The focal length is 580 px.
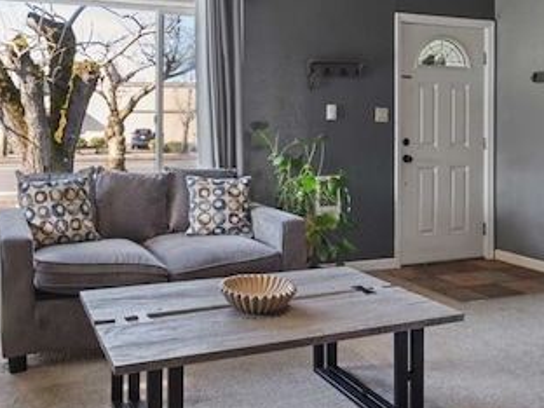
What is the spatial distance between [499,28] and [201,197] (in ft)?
10.9

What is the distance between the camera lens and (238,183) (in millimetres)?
3572

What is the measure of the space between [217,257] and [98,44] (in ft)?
6.08

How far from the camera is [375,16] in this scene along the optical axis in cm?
470

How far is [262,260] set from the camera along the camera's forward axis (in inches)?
125

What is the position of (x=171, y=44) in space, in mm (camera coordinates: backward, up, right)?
(-4080, 1171, -738)

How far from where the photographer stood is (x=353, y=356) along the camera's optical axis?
10.1 feet

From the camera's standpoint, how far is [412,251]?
16.8 ft

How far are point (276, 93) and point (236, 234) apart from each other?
4.43ft

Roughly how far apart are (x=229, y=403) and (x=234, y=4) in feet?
8.78

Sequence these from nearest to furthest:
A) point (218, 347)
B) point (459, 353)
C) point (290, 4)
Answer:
point (218, 347) < point (459, 353) < point (290, 4)

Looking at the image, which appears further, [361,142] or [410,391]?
[361,142]

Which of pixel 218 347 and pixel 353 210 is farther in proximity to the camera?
pixel 353 210

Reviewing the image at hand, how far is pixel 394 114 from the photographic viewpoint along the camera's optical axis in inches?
191

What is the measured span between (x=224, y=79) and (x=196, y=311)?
220 cm

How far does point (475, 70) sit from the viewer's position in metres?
5.24

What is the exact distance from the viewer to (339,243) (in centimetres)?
454

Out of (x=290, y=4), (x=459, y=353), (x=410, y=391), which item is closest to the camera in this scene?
(x=410, y=391)

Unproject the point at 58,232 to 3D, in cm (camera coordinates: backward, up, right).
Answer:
(-305, -16, -117)

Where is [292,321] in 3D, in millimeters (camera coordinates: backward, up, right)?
(-2113, -408, 60)

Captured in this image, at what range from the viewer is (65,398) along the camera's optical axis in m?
2.47

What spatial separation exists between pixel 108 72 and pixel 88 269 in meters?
1.72

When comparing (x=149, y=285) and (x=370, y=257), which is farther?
(x=370, y=257)
